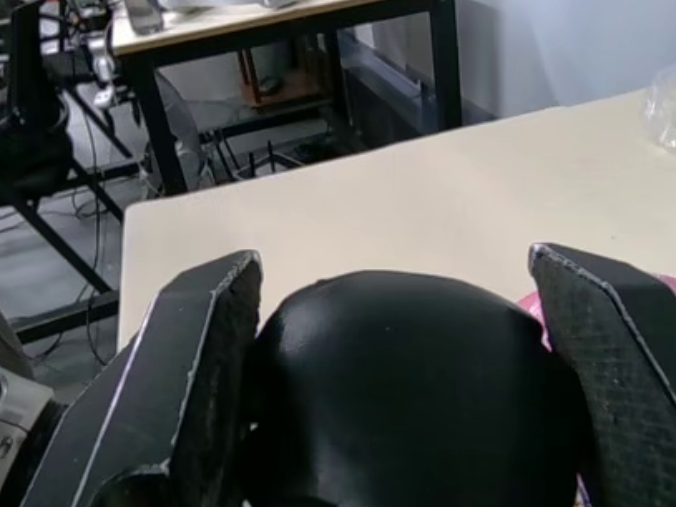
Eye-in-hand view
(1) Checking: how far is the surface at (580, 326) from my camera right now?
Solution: 8.1cm
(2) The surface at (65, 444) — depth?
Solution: 6.1cm
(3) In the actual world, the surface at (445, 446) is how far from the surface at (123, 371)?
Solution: 3.5cm
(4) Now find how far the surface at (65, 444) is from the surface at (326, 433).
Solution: 2.7cm
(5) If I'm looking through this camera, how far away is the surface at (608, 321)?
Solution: 7.3cm
